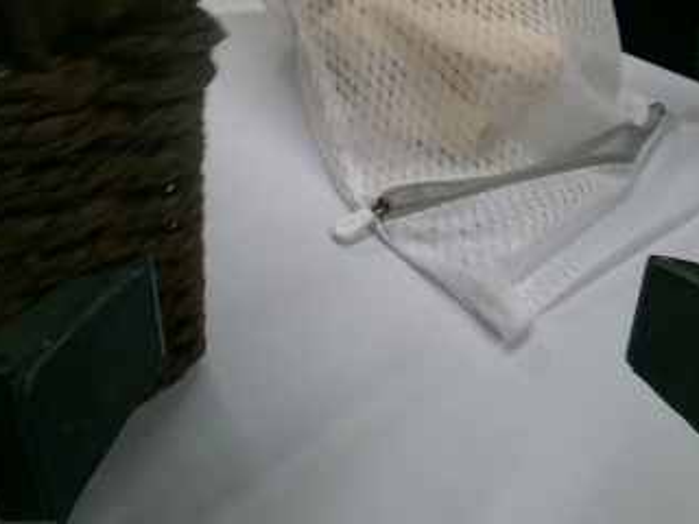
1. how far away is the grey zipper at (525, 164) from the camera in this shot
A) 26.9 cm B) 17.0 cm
A) 26.9 cm
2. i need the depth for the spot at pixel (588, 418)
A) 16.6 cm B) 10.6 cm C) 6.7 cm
A) 16.6 cm
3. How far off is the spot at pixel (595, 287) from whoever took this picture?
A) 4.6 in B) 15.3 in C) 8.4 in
C) 8.4 in
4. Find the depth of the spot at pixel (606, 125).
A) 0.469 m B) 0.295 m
B) 0.295 m
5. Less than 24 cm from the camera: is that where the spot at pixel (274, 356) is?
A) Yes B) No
A) Yes
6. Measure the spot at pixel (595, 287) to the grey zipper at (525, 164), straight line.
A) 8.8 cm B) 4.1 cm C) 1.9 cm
A) 8.8 cm
